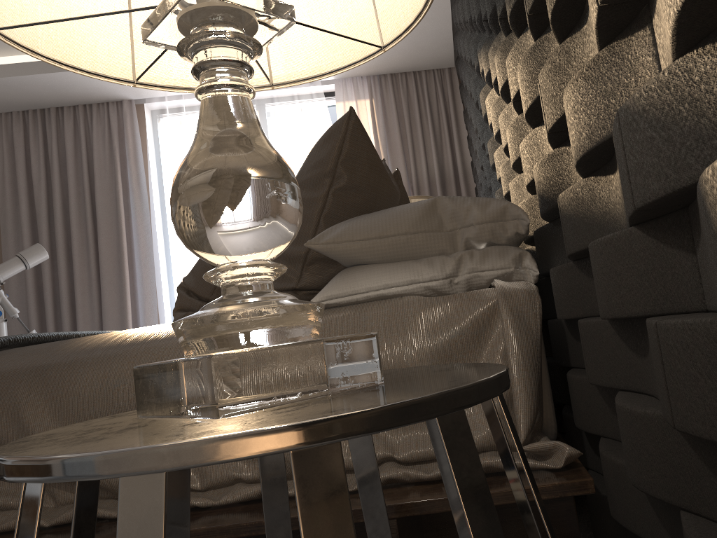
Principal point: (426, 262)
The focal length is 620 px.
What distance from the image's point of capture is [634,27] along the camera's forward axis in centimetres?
62

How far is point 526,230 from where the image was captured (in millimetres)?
1256

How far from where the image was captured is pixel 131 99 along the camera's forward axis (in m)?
4.63

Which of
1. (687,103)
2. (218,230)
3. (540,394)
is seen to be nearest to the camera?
(687,103)

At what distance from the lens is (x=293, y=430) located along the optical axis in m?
0.38

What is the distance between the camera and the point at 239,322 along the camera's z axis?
1.73 ft

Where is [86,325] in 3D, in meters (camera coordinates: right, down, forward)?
(-2.37, 0.44, 4.30)

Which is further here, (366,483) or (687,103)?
(366,483)

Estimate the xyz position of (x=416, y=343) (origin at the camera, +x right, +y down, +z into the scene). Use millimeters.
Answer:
(-19, 150, 1143)

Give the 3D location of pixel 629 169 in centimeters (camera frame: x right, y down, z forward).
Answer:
(19, -9, 56)

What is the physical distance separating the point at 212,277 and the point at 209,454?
0.78 ft

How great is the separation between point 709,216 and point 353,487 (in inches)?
32.1

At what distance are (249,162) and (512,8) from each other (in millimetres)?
803

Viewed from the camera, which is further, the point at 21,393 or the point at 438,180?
the point at 438,180

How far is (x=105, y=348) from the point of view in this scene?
127cm

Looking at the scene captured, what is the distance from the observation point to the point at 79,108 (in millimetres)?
4544

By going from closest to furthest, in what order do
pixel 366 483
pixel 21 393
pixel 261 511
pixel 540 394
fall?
pixel 366 483, pixel 261 511, pixel 540 394, pixel 21 393

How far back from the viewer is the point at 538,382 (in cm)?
110

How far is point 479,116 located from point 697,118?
8.44ft

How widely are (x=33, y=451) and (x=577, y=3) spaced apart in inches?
29.2

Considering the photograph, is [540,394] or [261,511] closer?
[261,511]

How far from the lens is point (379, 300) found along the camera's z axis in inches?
49.5

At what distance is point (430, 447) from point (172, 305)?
3.89 metres
